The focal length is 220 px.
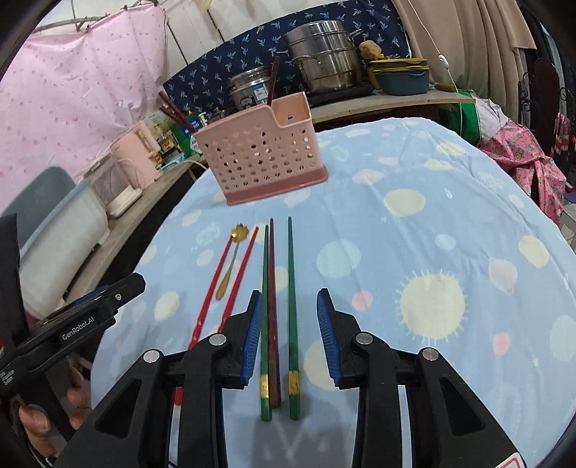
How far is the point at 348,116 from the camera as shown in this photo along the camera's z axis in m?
0.610

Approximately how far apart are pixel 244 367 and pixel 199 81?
1.467 m

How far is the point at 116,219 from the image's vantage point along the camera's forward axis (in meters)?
0.583

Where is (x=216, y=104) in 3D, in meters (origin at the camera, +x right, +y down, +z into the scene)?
(-0.448, -0.844, 1.131)

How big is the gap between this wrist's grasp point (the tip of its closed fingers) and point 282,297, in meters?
0.086

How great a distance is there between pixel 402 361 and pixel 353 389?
0.087 meters

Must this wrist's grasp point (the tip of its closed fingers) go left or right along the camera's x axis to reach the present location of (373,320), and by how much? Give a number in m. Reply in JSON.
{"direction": "right", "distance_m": 0.067}

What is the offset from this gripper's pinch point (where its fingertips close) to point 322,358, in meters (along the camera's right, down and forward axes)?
(0.024, 0.054, 0.027)

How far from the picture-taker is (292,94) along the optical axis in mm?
303

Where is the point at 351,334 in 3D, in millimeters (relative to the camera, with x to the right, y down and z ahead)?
(25, 37, 82)

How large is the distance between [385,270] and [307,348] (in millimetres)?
99

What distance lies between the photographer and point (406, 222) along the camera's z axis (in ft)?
0.730

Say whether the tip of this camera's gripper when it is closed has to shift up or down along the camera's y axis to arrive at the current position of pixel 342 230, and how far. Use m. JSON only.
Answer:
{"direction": "up", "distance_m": 0.050}

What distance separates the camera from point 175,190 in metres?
0.718

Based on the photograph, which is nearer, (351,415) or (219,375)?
(219,375)

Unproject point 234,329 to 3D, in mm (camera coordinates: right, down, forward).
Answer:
(-23, 36, 87)

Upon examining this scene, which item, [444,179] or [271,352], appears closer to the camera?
[271,352]

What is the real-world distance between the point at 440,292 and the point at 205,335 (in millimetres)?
230

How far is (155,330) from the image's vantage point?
9.12 inches

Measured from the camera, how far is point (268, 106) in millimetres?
270

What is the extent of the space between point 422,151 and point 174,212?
532 mm

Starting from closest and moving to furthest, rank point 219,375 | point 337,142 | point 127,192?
point 219,375 < point 337,142 < point 127,192

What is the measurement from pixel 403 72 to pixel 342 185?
0.625m

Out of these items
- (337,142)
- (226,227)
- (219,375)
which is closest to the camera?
(219,375)

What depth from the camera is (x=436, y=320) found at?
0.141 meters

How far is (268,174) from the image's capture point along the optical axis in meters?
0.344
